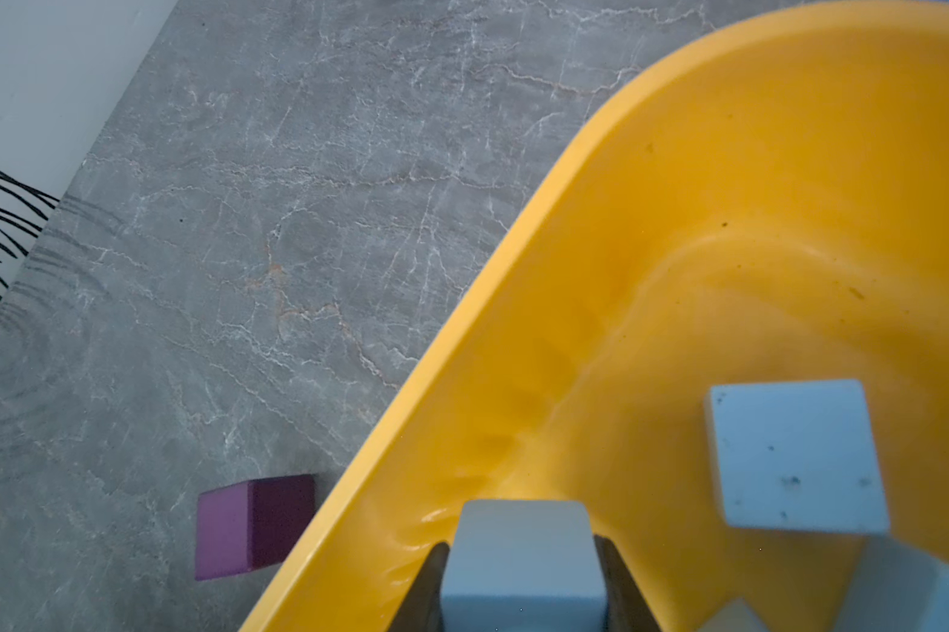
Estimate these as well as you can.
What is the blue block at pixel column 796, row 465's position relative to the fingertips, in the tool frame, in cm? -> 5.9 cm right, then 2.4 cm up, then 0.4 cm forward.
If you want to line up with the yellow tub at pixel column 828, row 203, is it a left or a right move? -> Right.
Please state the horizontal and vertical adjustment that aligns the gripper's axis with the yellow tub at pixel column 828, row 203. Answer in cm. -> 8.0 cm right, then 6.8 cm up.
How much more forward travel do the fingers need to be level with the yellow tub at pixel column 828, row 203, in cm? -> 4.6 cm.
